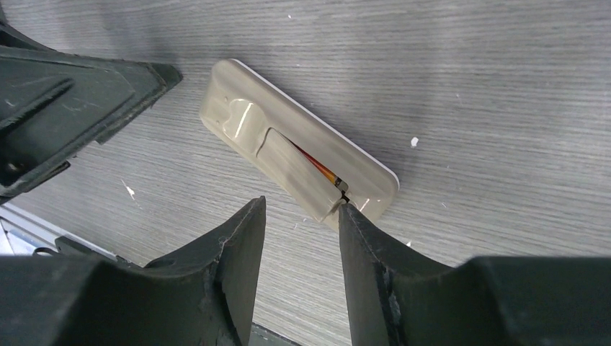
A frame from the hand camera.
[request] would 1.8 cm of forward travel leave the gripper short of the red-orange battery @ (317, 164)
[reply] Yes
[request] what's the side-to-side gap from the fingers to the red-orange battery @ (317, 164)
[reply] Right by 0.8 cm
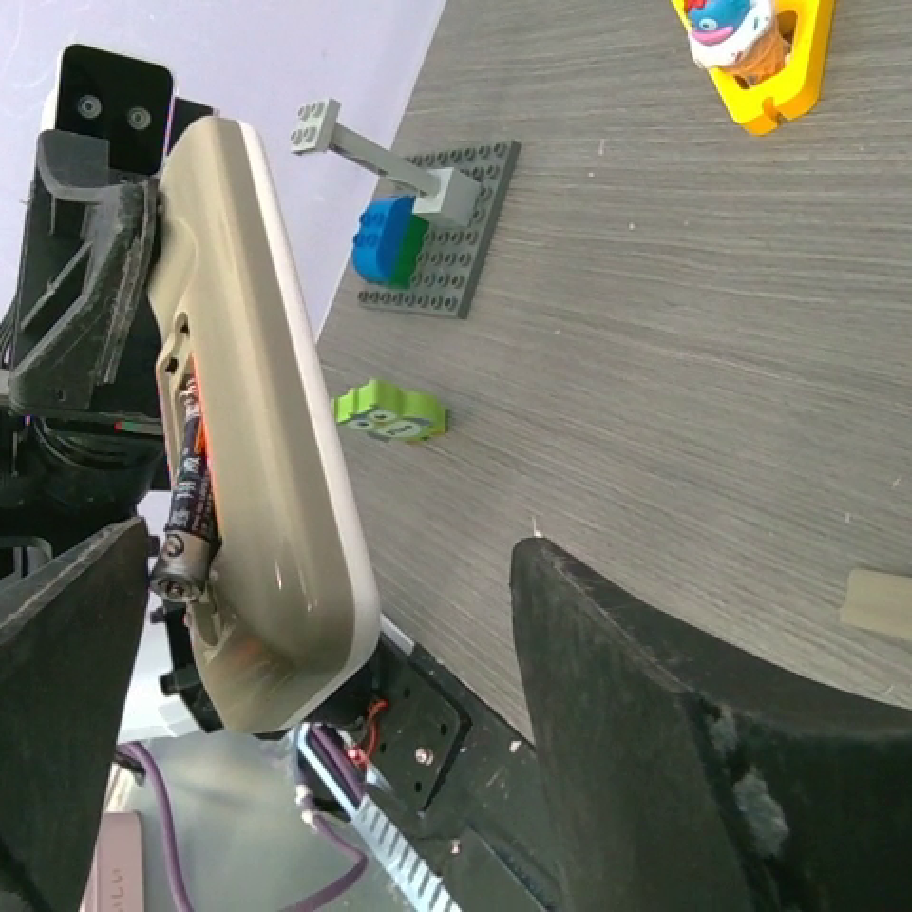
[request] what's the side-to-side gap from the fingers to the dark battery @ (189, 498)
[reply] Left by 2.6 cm
